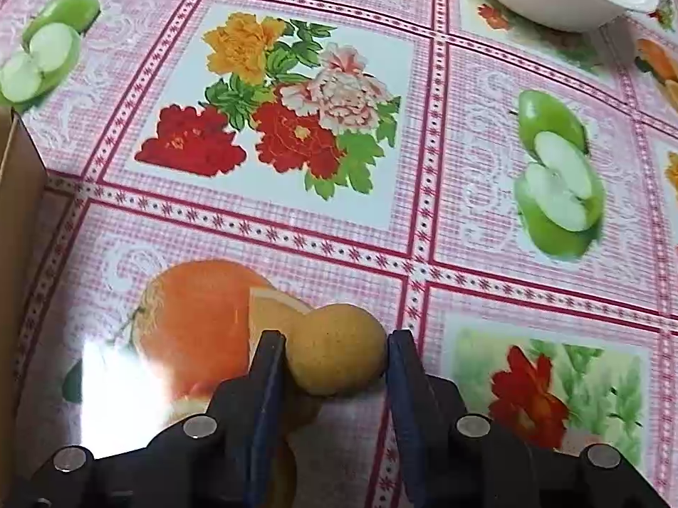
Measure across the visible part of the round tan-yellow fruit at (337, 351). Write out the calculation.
True size ≈ 2.3 cm
Edges: (328, 305), (345, 391)
Size in the image = sqrt((345 - 328)^2 + (391 - 305)^2) = 88 px
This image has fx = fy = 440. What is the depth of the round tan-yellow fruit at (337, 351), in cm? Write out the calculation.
Distance = focal length * true size / size in the image = 440 * 2.3 / 88 = 11.5 cm
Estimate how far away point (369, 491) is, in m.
0.114
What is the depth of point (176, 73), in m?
0.166
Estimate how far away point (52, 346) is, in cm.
11.6
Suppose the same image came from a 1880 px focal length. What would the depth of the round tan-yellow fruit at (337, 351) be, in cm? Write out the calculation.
Distance = focal length * true size / size in the image = 1880 * 2.3 / 88 = 49.1 cm
